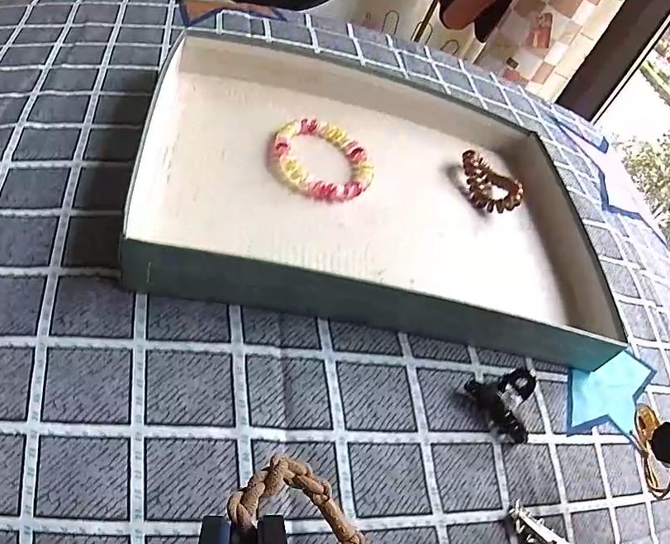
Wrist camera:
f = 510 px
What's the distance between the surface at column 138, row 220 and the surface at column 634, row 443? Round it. ~32 cm
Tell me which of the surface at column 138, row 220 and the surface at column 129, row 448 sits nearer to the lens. The surface at column 129, row 448
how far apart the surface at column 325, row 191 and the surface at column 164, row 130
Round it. ~10 cm
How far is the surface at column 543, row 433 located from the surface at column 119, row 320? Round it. ~22 cm
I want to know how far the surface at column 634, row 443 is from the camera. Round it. ~28 cm
